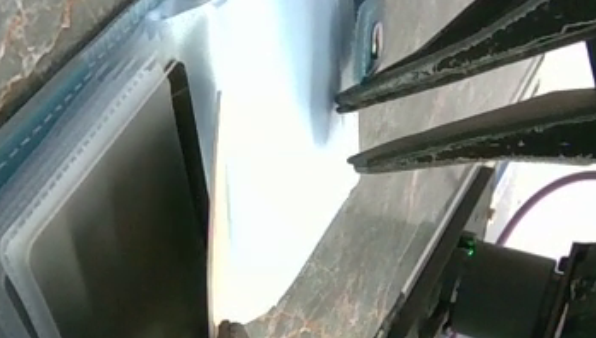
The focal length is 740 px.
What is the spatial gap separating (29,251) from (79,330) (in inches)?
0.84

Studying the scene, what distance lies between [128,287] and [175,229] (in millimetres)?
18

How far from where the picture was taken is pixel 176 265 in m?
0.148

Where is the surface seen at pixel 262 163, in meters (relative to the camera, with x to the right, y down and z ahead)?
(-0.009, -0.001, 0.178)

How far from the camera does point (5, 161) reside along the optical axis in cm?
11.2

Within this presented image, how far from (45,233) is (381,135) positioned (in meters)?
0.218

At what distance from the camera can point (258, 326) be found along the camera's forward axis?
0.234m

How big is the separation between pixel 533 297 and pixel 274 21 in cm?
33.6

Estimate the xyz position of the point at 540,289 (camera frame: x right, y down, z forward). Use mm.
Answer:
(143, 72, 450)

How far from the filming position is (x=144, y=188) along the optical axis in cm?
13.2

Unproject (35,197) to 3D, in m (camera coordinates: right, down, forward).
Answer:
(-0.039, 0.004, 0.107)

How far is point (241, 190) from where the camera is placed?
0.171 m

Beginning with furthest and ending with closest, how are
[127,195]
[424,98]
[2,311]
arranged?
[424,98] → [127,195] → [2,311]

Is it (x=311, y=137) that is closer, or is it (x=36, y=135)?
(x=36, y=135)

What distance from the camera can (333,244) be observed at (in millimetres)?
286

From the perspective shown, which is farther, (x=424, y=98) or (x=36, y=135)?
(x=424, y=98)

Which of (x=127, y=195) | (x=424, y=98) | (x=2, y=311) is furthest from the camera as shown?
(x=424, y=98)

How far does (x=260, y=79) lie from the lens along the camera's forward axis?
16.7 centimetres

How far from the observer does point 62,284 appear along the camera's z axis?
0.372 feet

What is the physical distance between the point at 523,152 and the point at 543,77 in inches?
21.08

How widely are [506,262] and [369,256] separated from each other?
0.539 ft

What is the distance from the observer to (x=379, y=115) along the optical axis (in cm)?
30.1
